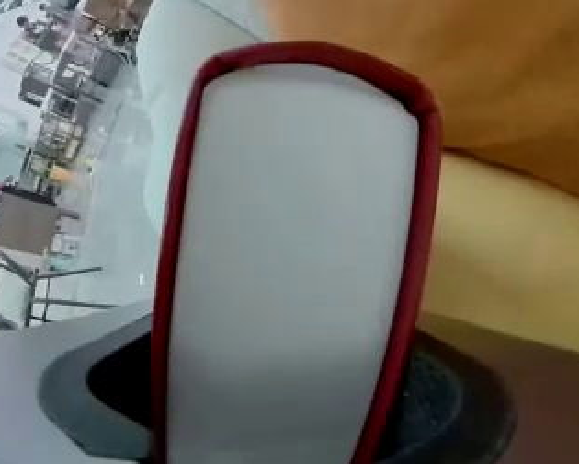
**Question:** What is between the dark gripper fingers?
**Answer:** A pale object with a red border, which looks like a book, is between the dark gripper fingers.

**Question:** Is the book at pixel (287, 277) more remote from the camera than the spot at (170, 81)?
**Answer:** Nope.

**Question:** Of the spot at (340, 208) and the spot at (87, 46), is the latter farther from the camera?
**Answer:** Yep.

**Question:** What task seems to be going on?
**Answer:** The gripper seems to be picking up or moving a red-edged object that looks like a book.

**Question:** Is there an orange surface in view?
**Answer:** Yes, at the upper right.

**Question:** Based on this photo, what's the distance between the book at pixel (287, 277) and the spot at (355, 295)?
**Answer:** 1.6 cm.

